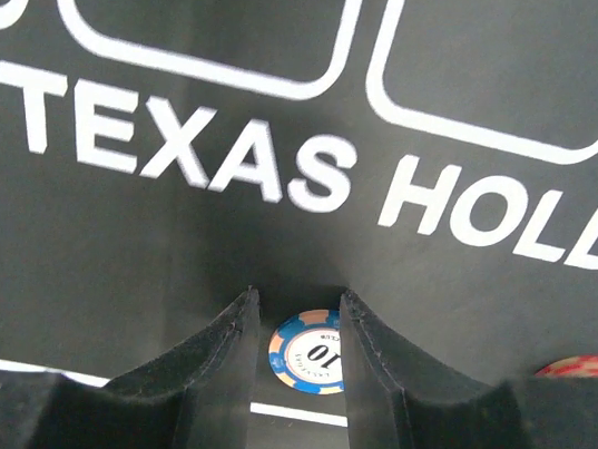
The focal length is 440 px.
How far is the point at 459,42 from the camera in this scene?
0.365 feet

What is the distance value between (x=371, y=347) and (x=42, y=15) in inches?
4.44

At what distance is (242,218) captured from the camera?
5.34 inches

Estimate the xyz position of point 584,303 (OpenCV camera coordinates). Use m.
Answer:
(0.099, 0.027, 0.149)

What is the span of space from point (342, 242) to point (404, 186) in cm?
2.6

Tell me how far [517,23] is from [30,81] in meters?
0.126

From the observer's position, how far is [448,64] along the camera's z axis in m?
0.114

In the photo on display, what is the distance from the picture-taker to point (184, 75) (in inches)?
4.57

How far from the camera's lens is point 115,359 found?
0.165m

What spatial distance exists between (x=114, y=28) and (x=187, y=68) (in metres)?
0.020

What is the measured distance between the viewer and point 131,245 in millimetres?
141

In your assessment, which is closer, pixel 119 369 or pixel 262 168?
pixel 262 168

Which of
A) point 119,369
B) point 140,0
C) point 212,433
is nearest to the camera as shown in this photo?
point 212,433

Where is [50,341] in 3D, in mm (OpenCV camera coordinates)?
(-93, 44, 161)

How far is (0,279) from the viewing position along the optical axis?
14.8cm

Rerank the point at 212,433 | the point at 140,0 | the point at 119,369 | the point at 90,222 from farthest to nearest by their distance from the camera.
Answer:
the point at 119,369 > the point at 90,222 > the point at 140,0 > the point at 212,433

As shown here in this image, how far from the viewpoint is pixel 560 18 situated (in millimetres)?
108

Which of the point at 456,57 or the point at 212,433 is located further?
the point at 456,57

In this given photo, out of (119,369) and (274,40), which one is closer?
(274,40)

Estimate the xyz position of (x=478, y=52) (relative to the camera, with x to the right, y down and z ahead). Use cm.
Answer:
(4.6, -4.4, 11.2)

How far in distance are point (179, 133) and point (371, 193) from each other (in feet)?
0.189

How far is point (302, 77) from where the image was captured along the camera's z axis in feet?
0.380

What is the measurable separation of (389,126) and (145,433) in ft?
0.325
